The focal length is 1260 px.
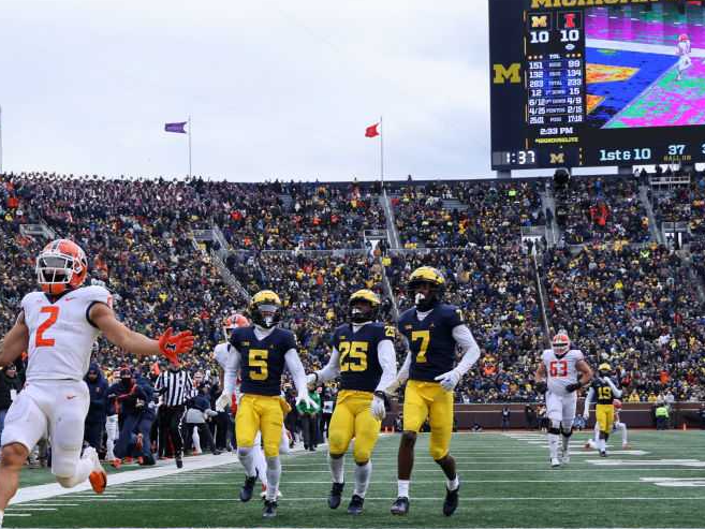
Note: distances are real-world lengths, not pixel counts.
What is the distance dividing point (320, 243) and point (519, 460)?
31.3 m

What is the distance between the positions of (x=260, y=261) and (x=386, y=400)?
3753 centimetres

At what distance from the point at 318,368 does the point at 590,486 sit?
2653cm

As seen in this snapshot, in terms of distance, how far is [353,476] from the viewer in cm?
1588

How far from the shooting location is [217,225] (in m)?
51.0

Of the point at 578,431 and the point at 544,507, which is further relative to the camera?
the point at 578,431

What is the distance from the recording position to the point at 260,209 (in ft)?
173

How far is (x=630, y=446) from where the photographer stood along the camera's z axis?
79.5 feet

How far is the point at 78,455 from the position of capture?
7730mm

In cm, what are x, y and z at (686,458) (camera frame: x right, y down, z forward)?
(504, 294, 1918)

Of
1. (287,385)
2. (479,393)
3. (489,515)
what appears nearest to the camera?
(489,515)

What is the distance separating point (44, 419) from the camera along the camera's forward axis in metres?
7.50

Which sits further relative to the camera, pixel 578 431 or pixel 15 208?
pixel 15 208

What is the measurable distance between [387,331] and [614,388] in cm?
1066

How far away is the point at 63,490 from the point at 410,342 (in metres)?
4.70

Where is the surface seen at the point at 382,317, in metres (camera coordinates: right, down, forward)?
(1.05, 1.84, 44.17)

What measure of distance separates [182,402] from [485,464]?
16.3 feet

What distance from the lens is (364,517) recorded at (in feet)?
33.2

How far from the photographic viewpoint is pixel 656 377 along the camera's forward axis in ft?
133

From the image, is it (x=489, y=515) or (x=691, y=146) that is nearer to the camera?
(x=489, y=515)

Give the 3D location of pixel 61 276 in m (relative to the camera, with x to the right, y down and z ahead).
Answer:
(-1.77, 0.07, 7.65)

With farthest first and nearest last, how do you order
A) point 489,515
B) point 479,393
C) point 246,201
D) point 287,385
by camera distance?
point 246,201 > point 479,393 > point 287,385 > point 489,515

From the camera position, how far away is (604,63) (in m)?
45.6
